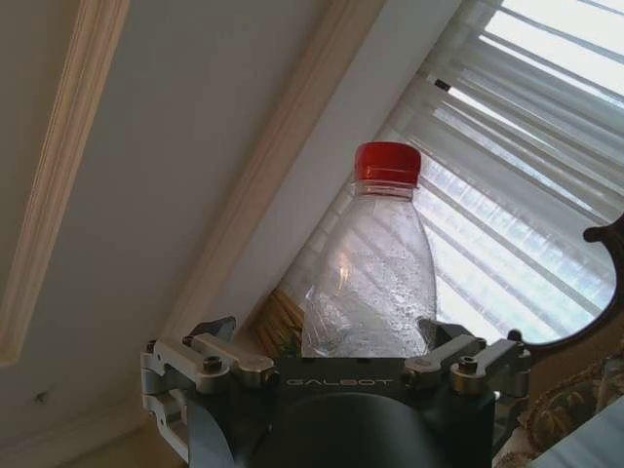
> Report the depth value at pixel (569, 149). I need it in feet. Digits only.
6.8
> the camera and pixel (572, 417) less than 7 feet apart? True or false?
true
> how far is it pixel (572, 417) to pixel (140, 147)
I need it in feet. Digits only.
6.5
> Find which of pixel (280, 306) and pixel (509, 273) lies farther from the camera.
pixel (280, 306)
